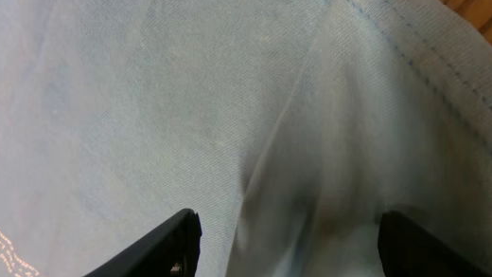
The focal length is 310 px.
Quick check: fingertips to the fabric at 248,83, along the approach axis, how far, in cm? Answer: About 3.5 centimetres along the axis.
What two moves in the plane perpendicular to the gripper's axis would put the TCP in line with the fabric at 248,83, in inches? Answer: Shift 0.6 inches left and 1.4 inches up.
